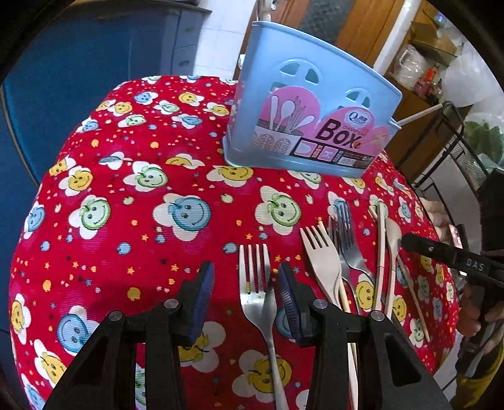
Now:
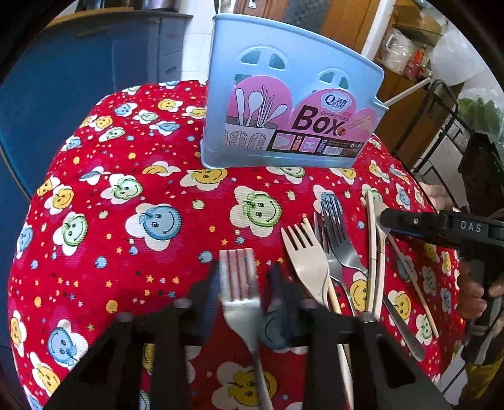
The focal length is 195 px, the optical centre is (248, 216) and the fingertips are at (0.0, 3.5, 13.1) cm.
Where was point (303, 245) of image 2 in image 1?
[320, 245]
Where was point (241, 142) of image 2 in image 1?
[268, 145]
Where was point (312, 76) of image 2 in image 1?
[340, 93]
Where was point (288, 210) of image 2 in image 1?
[307, 212]
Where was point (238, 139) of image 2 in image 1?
[265, 142]
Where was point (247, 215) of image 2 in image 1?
[271, 213]
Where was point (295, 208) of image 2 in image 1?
[313, 211]
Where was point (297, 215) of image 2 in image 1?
[314, 218]
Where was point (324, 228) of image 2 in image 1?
[336, 231]
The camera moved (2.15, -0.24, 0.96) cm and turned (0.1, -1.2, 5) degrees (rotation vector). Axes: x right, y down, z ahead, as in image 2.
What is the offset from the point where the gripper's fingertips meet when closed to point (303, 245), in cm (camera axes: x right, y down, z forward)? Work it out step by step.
In image 1: (320, 245)
Lens distortion: too large to triangulate
Estimated depth ≈ 13.7 cm
Right of the camera = (x - centre x) × depth / focal length = (303 - 248) × 13.7 / 195 = 3.9 cm
Down from the camera = (y - centre y) × depth / focal length = (245 - 216) × 13.7 / 195 = 2.0 cm
Offset = (right, down, depth) - fingertips = (3.9, 2.0, 13.7) - (0.0, 3.5, 13.1) = (3.9, -1.5, 0.6) cm
Between the fingers? maybe
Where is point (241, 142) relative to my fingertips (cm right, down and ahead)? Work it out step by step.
In image 1: (268, 145)
Lens distortion: small
With the camera's turn undone = (268, 145) rotated by (-0.1, 1.2, -5) degrees = (266, 144)
Disparity in x = 266 - 241 = 25 px
Pixels from centre = 266 - 248 = 18 px
Depth = (focal length × move right - pixels from centre × move ahead) / disparity = (195 × 2.15 - 18 × 0.96) / 25 = (419.25 - 17.28) / 25 = 401.97 / 25 = 16.1 cm
Right of the camera ≈ -0.6 cm
Down from the camera ≈ -6.4 cm
Offset = (right, down, depth) - fingertips = (-0.6, -6.4, 16.1) - (0.0, 3.5, 13.1) = (-0.6, -9.9, 3.0) cm
Between the fingers? no
